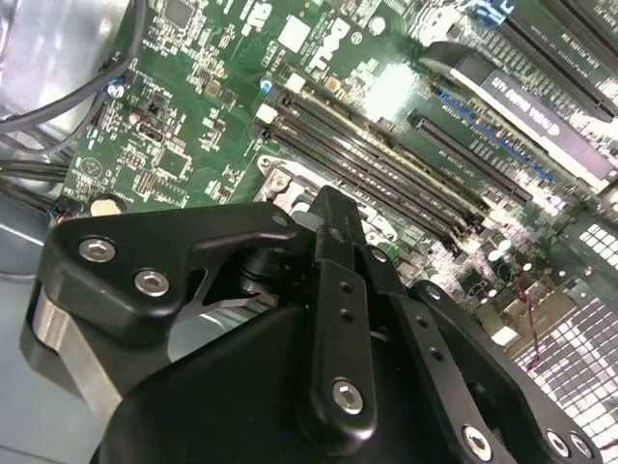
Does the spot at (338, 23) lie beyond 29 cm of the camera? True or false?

False.

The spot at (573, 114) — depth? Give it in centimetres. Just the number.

21.7

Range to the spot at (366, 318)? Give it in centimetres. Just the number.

8.5

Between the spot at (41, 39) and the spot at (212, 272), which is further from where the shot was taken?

spot at (41, 39)

